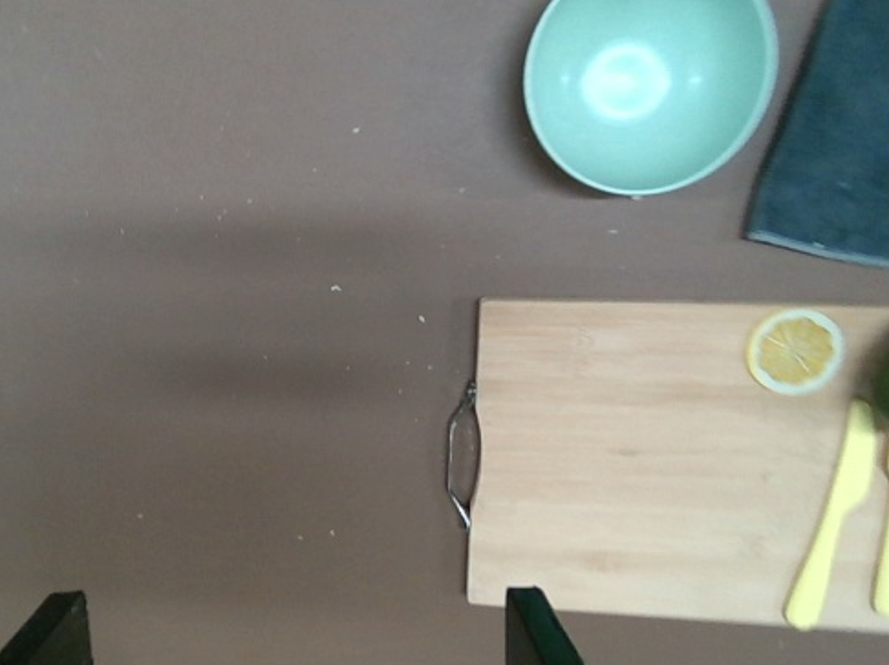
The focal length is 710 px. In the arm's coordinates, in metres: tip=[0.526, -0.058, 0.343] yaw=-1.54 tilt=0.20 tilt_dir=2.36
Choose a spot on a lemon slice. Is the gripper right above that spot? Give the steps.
Lemon slice: at (794, 353)
Where the gripper would land: (398, 302)
Offset right in the picture ≈ 0.261 m
Offset up in the picture ≈ -0.028 m
Picture right, in the arm's axes = (cos(yaw), sin(yaw)) = (cos(-1.54), sin(-1.54)) = (0.031, -1.000)
Picture up, in the arm's axes = (-sin(yaw), cos(yaw)) = (1.000, 0.031)
Move = offset right * picture right + offset up * picture up = 0.261 * (0.031, -1.000) + (-0.028) * (1.000, 0.031) = (-0.020, -0.262) m
Target = tip + move = (0.526, -0.058) + (-0.020, -0.262) = (0.506, -0.320) m
Distance to move = sqrt((-0.020)^2 + (-0.262)^2) = 0.263 m
Lined up (within 0.02 m)? 0.263 >= 0.02, so no
